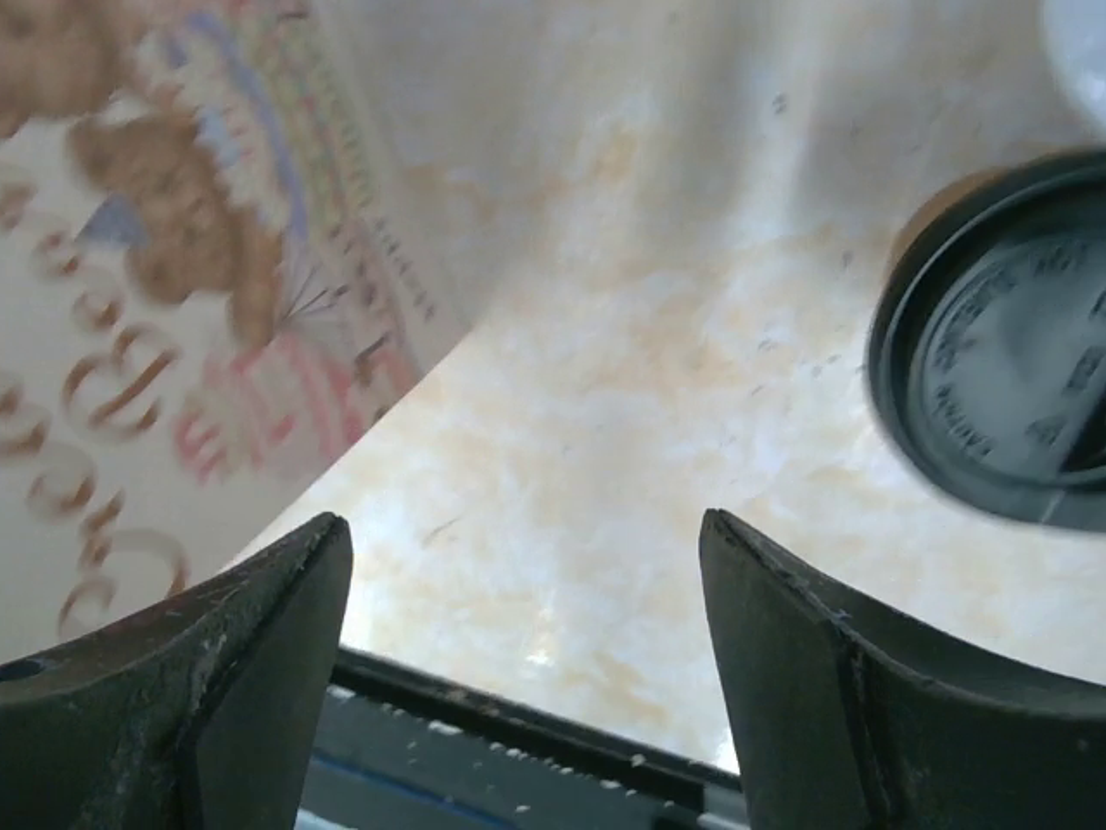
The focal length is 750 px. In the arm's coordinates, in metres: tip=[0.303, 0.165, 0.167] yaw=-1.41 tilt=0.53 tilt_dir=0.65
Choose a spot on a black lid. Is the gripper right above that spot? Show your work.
Black lid: at (1075, 332)
Going straight down, the gripper lands at: (639, 320)
Offset right in the picture ≈ 0.106 m
Offset up in the picture ≈ 0.034 m
Picture right, in the arm's axes = (cos(yaw), sin(yaw)) = (cos(-1.41), sin(-1.41)) = (0.160, -0.987)
Picture up, in the arm's axes = (-sin(yaw), cos(yaw)) = (0.987, 0.160)
Move = offset right × picture right + offset up × picture up = 0.106 × (0.160, -0.987) + 0.034 × (0.987, 0.160) = (0.051, -0.099) m
Goal = tip + move = (0.303, 0.165) + (0.051, -0.099) = (0.354, 0.066) m
Distance to move = √(0.051² + (-0.099)²) = 0.111 m
Lined up (within 0.02 m)? 0.111 ≥ 0.02, so no
